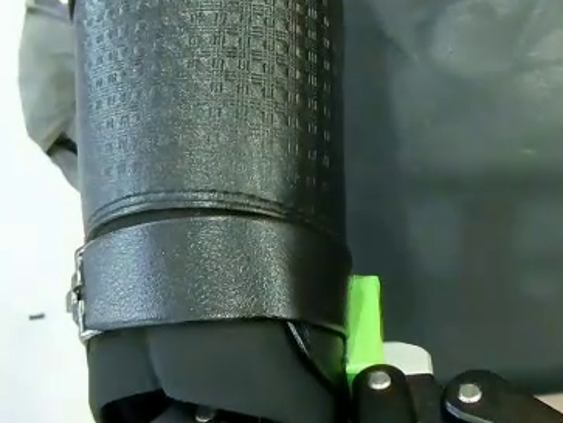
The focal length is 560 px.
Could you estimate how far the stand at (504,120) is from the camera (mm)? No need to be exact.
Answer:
221
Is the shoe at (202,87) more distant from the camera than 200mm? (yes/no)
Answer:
No
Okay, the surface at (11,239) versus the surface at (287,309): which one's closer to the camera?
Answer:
surface at (287,309)
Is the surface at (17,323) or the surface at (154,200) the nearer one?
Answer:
surface at (154,200)
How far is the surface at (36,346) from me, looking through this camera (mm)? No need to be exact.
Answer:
1714
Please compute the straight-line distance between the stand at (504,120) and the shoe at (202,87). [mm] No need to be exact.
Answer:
160
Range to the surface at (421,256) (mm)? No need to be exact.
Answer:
245
